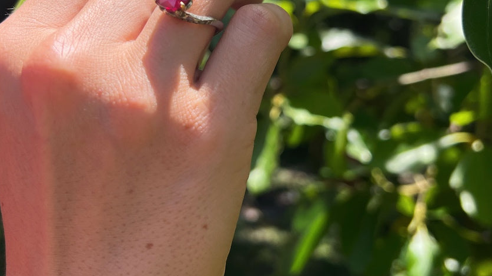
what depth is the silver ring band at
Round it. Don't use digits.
twenty-four centimetres

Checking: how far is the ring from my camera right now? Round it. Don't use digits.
twenty-four centimetres

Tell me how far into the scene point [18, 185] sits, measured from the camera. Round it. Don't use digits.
twenty-six centimetres

